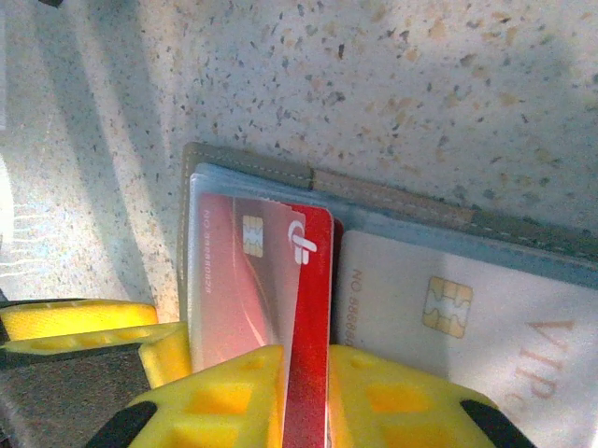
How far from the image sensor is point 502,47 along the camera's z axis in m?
0.07

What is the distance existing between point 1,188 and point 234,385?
1.438 feet

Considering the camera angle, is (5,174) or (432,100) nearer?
(432,100)

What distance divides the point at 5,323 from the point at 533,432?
0.17 metres

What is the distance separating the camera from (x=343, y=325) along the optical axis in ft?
0.29

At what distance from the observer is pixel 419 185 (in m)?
0.09

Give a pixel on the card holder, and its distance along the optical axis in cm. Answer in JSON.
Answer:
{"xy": [391, 192], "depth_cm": 9.0}

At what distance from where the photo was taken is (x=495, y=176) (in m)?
0.07

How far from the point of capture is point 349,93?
0.10 m

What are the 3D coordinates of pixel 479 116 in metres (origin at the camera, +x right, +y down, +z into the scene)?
(0.037, -0.023, 0.075)

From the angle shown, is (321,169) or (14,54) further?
(14,54)

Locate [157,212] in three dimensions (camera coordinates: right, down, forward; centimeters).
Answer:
(-6.5, -0.7, 16.7)

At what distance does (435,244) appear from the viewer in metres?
0.07

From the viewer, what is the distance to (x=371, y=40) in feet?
0.29

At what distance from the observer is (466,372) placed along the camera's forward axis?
7.2 centimetres

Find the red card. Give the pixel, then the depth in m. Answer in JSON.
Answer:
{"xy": [313, 280], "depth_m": 0.086}

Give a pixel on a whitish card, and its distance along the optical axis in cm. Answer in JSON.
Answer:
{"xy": [439, 309], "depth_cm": 7.3}

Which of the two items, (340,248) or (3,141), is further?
(3,141)

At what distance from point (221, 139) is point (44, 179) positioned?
0.22 m
